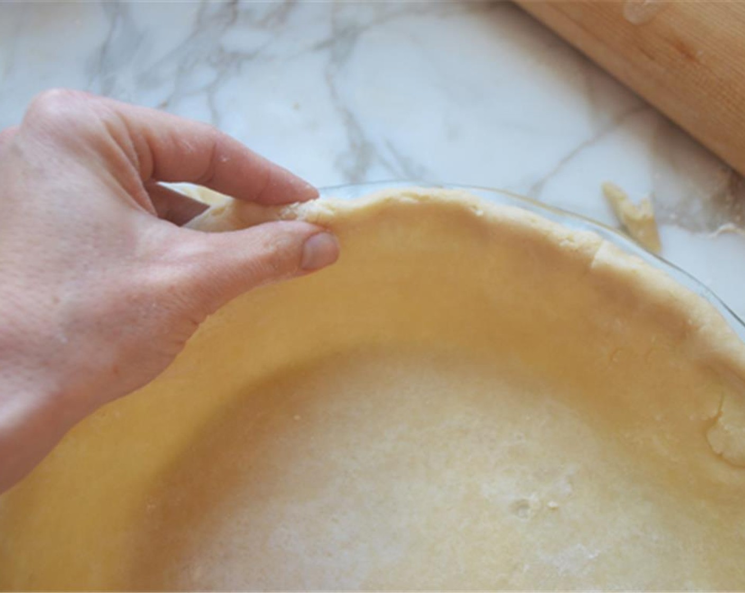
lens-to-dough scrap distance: 42 centimetres
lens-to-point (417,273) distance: 38 centimetres
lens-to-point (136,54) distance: 47 centimetres
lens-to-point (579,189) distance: 44 centimetres
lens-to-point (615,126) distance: 45 centimetres
